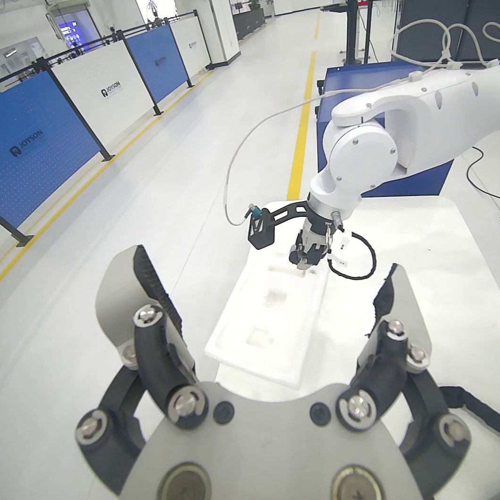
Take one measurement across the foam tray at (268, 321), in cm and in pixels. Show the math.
Actual size ~ 20.3 cm
Edge pixels: (237, 282), (319, 313)
Apparent size = sqrt((319 - 237)**2 + (313 - 282)**2) = 88 px
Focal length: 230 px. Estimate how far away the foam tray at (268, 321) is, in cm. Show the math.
Depth = focal length * actual size / apparent size = 230 * 20.3 / 88 = 53.1 cm
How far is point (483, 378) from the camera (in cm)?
37.8
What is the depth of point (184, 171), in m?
2.30
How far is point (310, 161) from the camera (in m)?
2.04
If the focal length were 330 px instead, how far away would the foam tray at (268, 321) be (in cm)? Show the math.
Depth = focal length * actual size / apparent size = 330 * 20.3 / 88 = 76.1 cm
